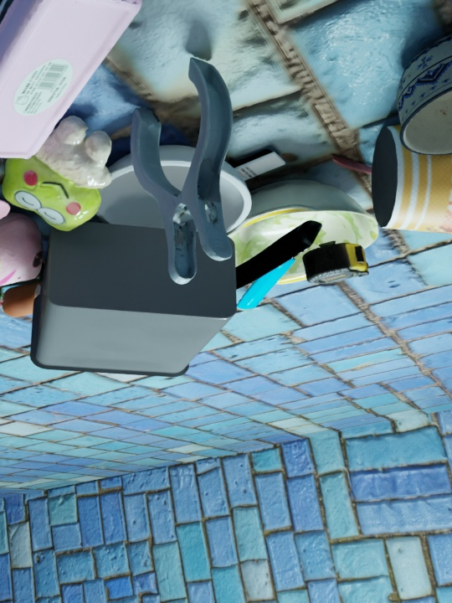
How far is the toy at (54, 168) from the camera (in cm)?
67.1
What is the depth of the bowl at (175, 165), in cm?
72.7
